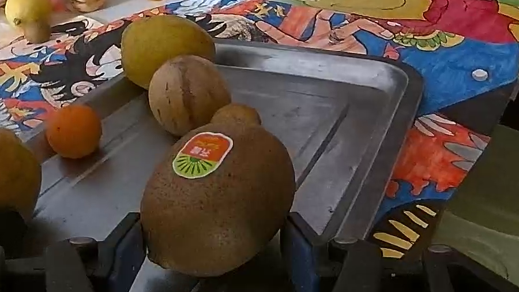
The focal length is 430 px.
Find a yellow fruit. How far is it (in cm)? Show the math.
Position in the image: (155, 39)
Edges: (122, 62), (201, 29)
Apparent size = sqrt((201 - 122)**2 + (62 - 29)**2) = 86 px
True size ~ 5.7 cm
Depth = focal length * true size / apparent size = 430 * 5.7 / 86 = 28.5 cm
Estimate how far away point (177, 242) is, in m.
0.121
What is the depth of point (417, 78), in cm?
24.0
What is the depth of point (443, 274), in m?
0.072
